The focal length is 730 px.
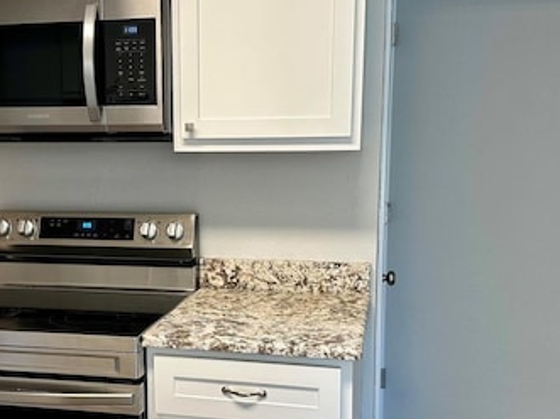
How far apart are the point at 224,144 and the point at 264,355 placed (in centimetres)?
65

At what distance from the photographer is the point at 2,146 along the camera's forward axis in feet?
8.14

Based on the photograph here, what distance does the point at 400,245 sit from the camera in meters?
3.18

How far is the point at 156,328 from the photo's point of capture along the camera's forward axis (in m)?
1.86

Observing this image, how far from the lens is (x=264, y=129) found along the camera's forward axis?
2.07 m

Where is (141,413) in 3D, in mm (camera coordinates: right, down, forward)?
(-355, 522, 1829)

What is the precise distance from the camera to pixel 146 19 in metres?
2.03

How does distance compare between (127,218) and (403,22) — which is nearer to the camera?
(127,218)

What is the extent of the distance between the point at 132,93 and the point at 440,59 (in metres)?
1.49

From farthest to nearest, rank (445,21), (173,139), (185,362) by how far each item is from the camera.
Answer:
(445,21), (173,139), (185,362)

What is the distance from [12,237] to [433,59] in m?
1.80

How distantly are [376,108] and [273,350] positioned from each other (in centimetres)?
89

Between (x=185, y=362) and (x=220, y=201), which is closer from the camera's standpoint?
(x=185, y=362)

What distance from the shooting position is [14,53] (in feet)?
6.87

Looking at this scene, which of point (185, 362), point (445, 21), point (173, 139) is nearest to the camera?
point (185, 362)

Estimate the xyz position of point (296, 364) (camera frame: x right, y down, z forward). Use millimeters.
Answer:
(40, 376, 1780)

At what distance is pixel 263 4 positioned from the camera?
6.68 feet

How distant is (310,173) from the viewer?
2345 mm

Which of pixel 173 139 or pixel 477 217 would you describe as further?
pixel 477 217

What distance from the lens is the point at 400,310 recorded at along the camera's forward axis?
3207 millimetres

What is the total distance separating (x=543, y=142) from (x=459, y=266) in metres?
0.59

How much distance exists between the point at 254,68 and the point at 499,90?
1.38m

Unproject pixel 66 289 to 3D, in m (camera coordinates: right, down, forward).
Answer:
(-0.71, 0.27, 2.37)
